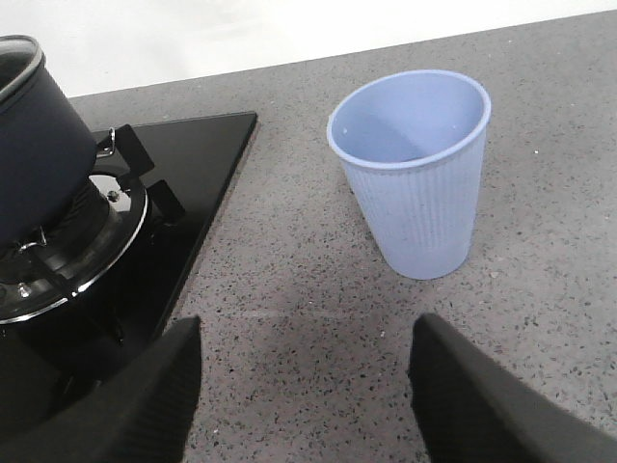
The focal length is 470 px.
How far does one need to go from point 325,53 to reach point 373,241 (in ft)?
0.97

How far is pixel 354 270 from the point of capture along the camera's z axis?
323 millimetres

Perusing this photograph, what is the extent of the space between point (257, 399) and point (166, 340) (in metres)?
0.19

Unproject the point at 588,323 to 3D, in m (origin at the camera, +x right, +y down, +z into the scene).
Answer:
(0.148, 0.055, 0.255)

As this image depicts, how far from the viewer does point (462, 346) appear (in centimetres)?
9.8

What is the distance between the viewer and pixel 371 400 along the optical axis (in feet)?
0.85

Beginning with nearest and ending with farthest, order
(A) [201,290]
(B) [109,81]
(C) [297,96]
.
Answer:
(A) [201,290], (C) [297,96], (B) [109,81]

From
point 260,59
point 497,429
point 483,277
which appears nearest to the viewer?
point 497,429

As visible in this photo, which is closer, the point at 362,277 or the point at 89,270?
the point at 362,277

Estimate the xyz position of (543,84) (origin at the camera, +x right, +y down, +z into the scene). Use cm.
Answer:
(19.7, -11.7, 40.6)

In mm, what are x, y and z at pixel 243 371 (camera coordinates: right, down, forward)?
(-43, 93, 293)

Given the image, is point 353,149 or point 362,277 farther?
point 362,277

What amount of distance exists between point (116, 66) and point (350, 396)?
521 mm

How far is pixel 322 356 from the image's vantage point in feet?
0.94

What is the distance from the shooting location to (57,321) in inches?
14.17

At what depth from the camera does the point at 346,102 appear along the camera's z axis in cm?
26.6

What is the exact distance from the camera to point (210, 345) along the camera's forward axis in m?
0.31

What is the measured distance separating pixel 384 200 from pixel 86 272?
0.27m

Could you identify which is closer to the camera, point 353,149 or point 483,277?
point 353,149

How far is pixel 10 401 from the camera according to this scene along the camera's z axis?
318mm

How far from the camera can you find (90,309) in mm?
360

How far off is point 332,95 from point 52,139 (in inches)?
10.33

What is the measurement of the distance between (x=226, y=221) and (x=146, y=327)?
0.357 ft
